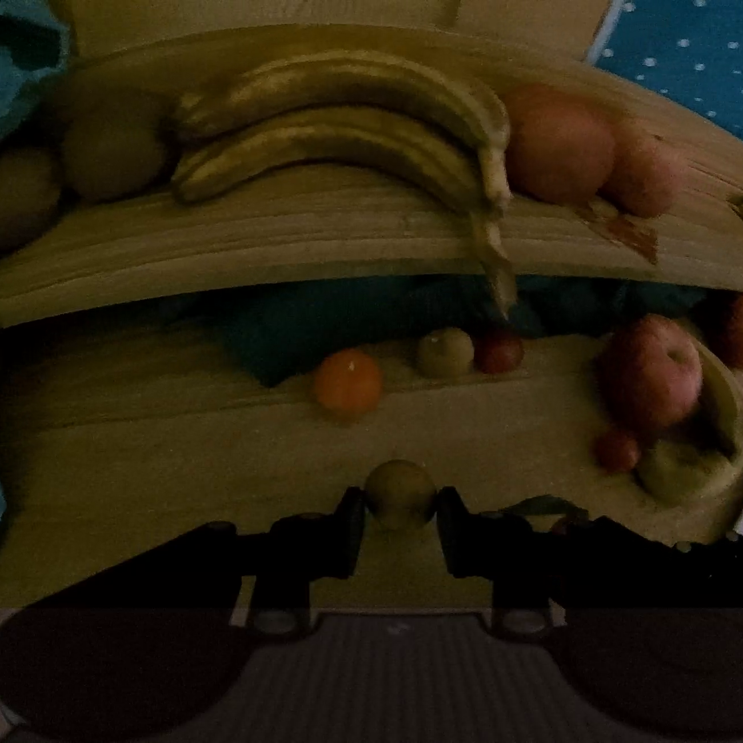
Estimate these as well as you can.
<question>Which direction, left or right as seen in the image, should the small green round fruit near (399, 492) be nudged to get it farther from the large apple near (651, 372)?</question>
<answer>Left</answer>
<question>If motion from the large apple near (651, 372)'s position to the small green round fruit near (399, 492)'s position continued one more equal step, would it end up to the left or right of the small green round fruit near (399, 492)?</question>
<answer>Left</answer>
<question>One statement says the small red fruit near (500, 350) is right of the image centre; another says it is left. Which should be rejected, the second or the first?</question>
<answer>The second</answer>
